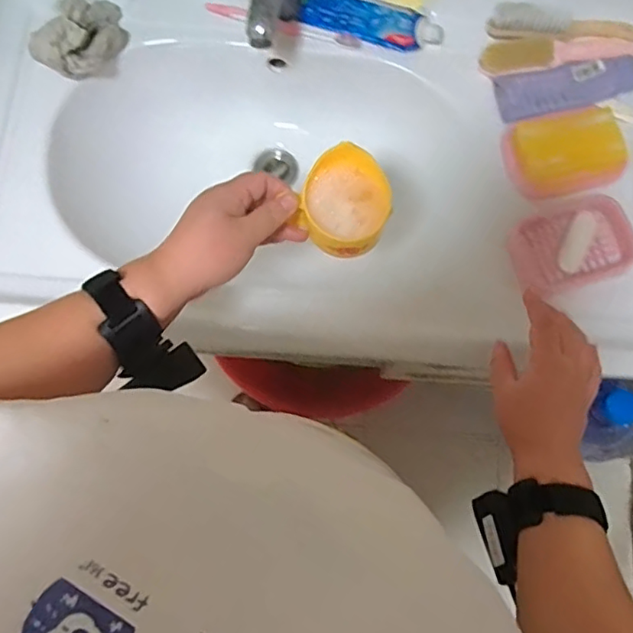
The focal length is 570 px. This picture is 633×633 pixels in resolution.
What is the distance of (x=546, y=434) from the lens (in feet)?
1.406

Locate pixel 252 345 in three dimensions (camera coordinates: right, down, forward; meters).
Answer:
(-0.063, 0.028, 0.568)

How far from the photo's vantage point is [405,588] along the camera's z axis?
24.6cm

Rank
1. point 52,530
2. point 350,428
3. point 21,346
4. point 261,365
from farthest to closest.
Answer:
point 350,428
point 261,365
point 21,346
point 52,530

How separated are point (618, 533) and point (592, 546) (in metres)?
1.067

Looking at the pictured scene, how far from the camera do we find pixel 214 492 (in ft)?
0.837

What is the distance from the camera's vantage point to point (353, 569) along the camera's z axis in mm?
246

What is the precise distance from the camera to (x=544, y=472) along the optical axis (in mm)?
417

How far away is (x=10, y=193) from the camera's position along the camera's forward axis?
61.2 cm

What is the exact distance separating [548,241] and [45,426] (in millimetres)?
518

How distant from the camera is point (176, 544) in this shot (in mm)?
220

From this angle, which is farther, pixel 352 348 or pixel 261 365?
pixel 261 365

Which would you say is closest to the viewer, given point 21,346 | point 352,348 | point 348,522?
point 348,522

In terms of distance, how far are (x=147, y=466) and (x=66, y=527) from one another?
0.042 meters

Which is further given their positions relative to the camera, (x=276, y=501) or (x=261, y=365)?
(x=261, y=365)

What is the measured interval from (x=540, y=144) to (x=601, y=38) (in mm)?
170

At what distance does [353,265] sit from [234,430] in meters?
0.355

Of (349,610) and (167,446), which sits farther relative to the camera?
(167,446)

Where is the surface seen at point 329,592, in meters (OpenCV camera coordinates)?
(0.006, 0.109, 0.230)

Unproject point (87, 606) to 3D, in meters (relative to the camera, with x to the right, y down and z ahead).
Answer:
(-0.073, 0.093, 0.191)

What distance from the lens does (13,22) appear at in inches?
25.24

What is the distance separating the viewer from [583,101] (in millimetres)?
614

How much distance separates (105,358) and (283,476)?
168 mm
